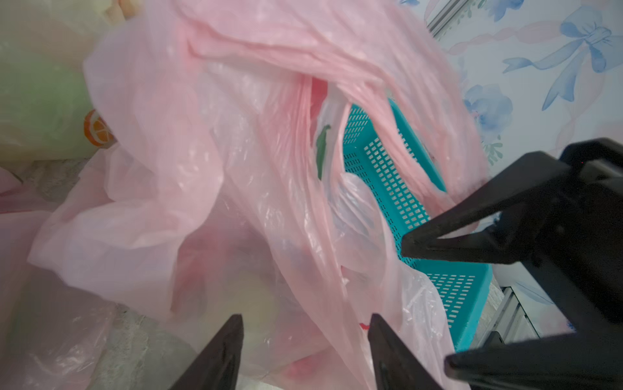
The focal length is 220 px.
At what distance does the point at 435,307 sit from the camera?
167 millimetres

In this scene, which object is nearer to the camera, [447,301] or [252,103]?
[252,103]

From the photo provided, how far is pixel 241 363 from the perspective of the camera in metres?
0.19

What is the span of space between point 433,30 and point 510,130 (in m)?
0.35

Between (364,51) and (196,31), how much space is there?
0.06 metres

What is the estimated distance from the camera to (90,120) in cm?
18.8

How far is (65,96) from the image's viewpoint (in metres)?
0.17

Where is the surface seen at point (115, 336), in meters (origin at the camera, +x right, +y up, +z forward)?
(-0.164, -0.111, 0.186)

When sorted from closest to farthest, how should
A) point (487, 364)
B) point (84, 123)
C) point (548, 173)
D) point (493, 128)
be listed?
point (487, 364), point (548, 173), point (84, 123), point (493, 128)

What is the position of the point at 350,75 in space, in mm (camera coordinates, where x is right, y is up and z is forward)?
(17, 44, 84)

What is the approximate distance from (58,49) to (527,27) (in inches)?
33.47

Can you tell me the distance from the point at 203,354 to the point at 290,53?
97 millimetres

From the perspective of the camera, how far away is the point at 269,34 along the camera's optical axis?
7.1cm

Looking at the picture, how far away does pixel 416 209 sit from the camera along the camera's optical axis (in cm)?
43.4

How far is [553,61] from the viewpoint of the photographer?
0.50m

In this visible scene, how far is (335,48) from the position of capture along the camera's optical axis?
0.254 feet

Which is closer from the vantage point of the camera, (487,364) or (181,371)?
(487,364)
